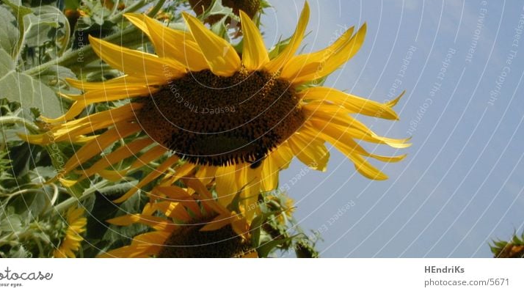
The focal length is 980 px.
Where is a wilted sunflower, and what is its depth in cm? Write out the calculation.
Position in the image: (221, 109)
Opposite edges: (27, 138), (397, 100)
Span in the image = sqrt((397 - 27)^2 + (138 - 100)^2) = 372 px
True span ≈ 25.6 cm
Depth = focal length * true span / span in the image = 980 * 25.6 / 372 = 67.4 cm
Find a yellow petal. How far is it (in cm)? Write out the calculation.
Position in the image: (348, 125)
Opposite edges: (305, 108), (407, 147)
Span in the image = sqrt((407 - 305)^2 + (147 - 108)^2) = 109 px
True span ≈ 7.7 cm
Depth = focal length * true span / span in the image = 980 * 7.7 / 109 = 69.2 cm
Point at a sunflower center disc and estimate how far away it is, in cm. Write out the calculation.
Position in the image: (222, 116)
Opposite edges: (139, 119), (301, 114)
Span in the image = sqrt((301 - 139)^2 + (119 - 114)^2) = 162 px
True span ≈ 11.1 cm
Depth = focal length * true span / span in the image = 980 * 11.1 / 162 = 67.1 cm
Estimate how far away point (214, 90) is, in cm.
65.7
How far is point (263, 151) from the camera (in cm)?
68.2
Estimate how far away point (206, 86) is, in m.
0.66
